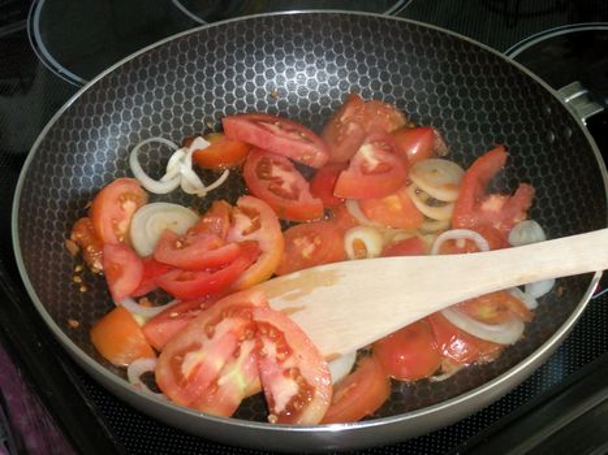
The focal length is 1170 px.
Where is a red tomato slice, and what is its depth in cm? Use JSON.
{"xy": [290, 371], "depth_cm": 49.8}
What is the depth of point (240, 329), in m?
0.507
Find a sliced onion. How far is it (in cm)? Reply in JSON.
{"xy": [486, 329], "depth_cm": 52.9}
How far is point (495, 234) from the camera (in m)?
0.572
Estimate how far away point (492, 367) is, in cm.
53.0
